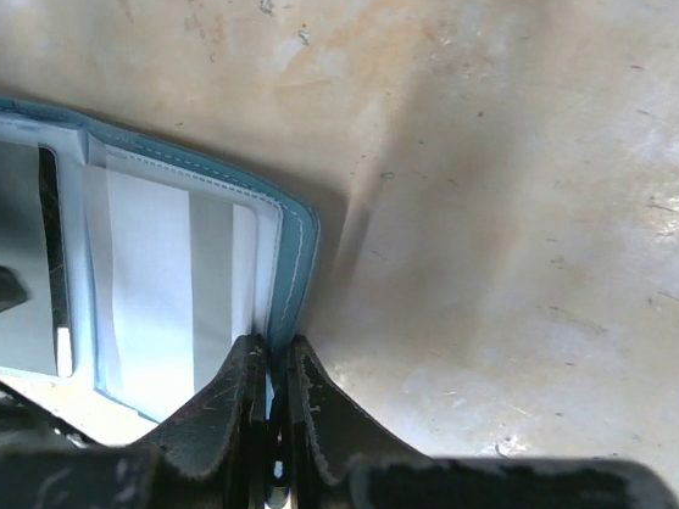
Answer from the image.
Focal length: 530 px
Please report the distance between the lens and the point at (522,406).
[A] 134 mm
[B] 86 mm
A
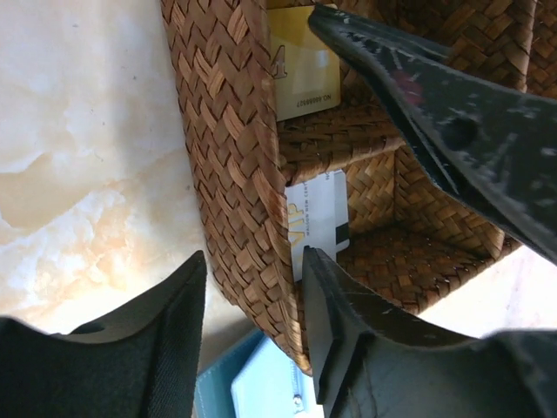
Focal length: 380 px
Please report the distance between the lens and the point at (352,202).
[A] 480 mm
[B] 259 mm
B
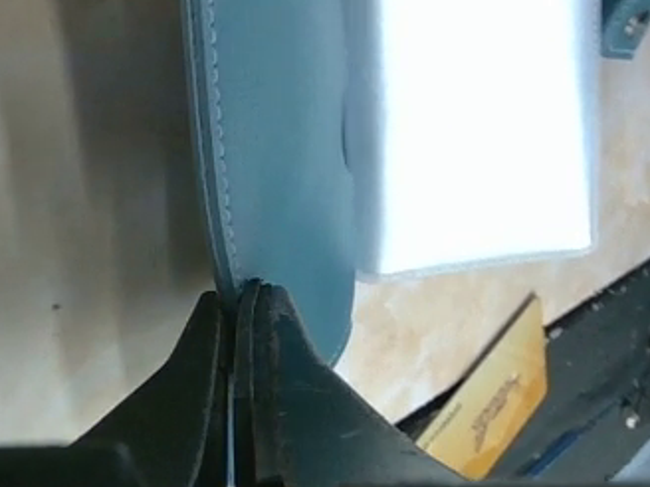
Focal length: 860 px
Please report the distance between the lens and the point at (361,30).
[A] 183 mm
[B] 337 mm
A
